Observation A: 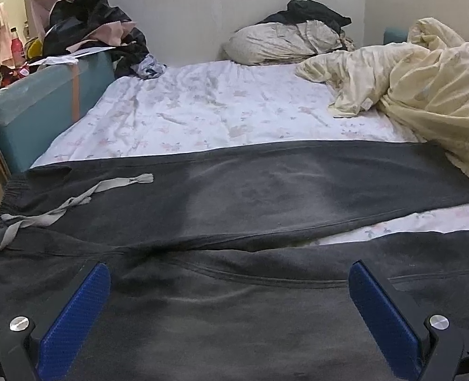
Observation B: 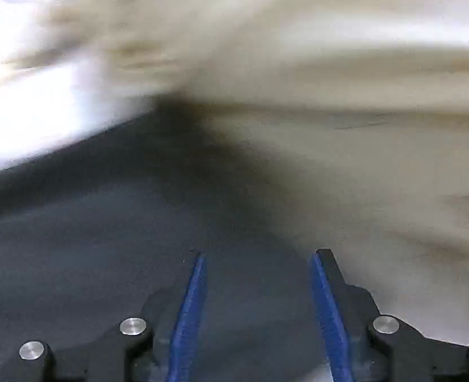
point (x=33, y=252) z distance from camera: 21.6 cm
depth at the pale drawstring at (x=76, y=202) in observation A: 46.7 cm
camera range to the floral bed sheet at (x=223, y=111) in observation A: 82.5 cm
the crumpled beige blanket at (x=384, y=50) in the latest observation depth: 11.2 cm
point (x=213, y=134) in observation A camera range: 69.3 cm
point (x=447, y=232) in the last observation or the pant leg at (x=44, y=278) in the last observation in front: Point (x=447, y=232) in the last observation
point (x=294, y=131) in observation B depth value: 18.1 cm
